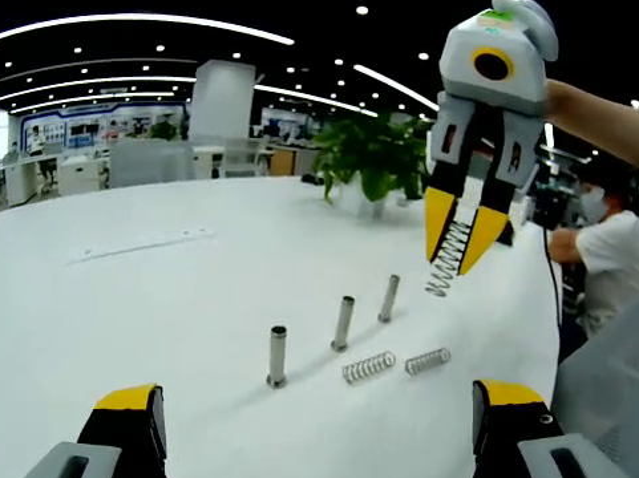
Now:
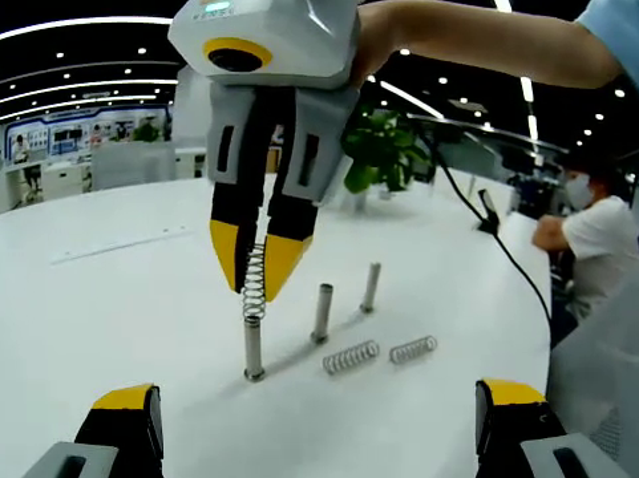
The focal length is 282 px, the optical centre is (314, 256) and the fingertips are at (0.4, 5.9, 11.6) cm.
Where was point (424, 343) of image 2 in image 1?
[438, 355]
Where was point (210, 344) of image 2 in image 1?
[232, 350]
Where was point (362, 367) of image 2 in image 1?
[379, 377]
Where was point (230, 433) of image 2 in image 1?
[249, 437]
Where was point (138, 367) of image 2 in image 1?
[154, 370]
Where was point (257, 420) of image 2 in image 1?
[276, 425]
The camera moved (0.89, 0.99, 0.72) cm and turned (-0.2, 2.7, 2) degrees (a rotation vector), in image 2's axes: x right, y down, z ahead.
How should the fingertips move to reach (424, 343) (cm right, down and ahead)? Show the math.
Same point in image 1: (438, 355)
Lens distortion: too large to triangulate
Depth by eye ~ 25.7 cm
Right of the camera ~ 11.0 cm
Down from the camera ~ 8.7 cm
Offset = (right, down, depth) - fingertips = (11.0, 8.7, 25.7) - (0.4, 5.9, 11.6) = (10.6, 2.8, 14.1) cm
Is that point where the fingertips would close? no
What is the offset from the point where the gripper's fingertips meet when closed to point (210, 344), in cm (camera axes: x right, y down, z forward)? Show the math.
Same point in image 1: (232, 350)
Lens distortion: too large to triangulate
Depth by eye ~ 24.0 cm
Right of the camera ~ -9.6 cm
Down from the camera ~ 8.2 cm
Offset = (right, down, depth) - fingertips = (-9.6, 8.2, 24.0) - (0.4, 5.9, 11.6) = (-10.0, 2.3, 12.4) cm
Is that point where the fingertips would close? no
